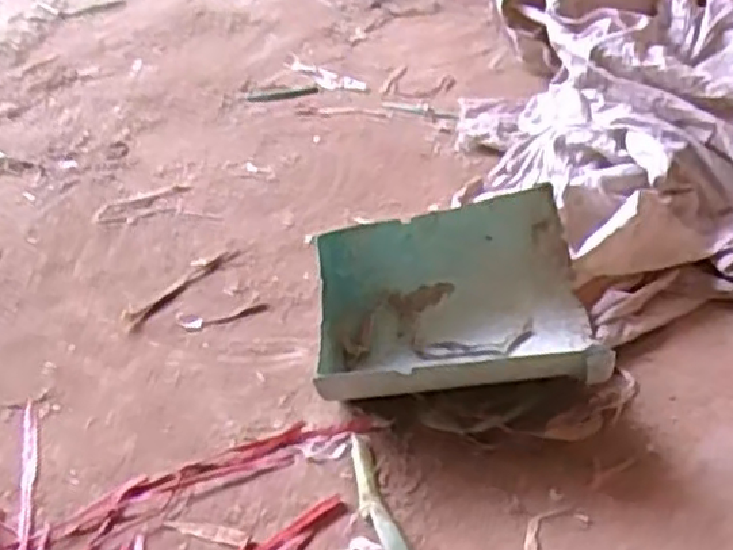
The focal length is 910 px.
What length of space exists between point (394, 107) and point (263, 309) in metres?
0.698

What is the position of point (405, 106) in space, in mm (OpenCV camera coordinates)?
(81, -348, 1891)

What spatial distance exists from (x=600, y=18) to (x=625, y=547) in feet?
3.063

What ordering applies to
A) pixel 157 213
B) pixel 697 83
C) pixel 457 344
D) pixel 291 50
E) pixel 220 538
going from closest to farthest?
pixel 220 538, pixel 457 344, pixel 697 83, pixel 157 213, pixel 291 50

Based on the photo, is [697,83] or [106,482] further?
[697,83]

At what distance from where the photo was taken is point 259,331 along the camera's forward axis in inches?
51.90

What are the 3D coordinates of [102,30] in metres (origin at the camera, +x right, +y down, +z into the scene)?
(-0.701, -0.649, 2.411)

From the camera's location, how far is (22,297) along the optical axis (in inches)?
56.49

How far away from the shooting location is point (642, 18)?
5.067 ft

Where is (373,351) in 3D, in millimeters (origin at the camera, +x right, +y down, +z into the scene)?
(9, 103, 1236)

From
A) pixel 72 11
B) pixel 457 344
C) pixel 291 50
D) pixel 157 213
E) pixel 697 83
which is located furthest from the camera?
pixel 72 11

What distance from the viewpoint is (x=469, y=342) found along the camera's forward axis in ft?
3.984

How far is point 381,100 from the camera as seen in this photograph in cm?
193.1

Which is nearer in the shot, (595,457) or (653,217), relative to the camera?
(595,457)

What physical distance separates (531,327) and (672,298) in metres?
0.212

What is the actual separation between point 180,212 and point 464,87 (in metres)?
0.712

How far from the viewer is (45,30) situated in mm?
2421

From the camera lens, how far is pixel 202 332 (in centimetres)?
132.5

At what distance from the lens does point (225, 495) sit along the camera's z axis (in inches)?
42.12

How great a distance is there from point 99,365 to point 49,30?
4.837 feet

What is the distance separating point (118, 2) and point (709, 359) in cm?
201.9

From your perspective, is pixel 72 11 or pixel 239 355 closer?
pixel 239 355

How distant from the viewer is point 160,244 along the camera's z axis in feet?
4.987
